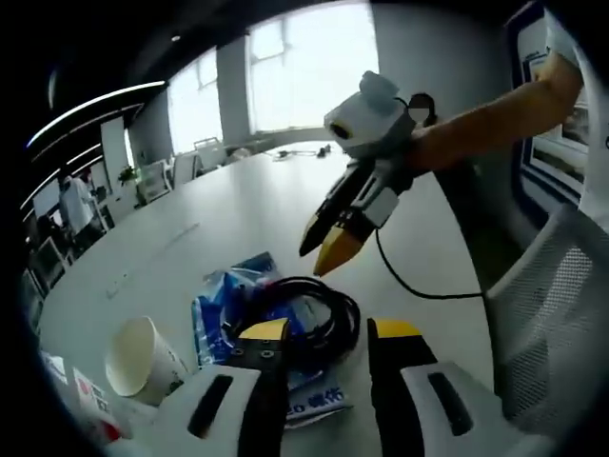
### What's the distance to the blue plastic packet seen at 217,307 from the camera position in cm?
17.6 cm.

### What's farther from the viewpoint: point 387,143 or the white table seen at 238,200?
The white table seen at 238,200.

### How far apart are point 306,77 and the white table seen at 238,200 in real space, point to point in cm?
220.6 cm.

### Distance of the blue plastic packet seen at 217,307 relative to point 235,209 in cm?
34.8 cm.

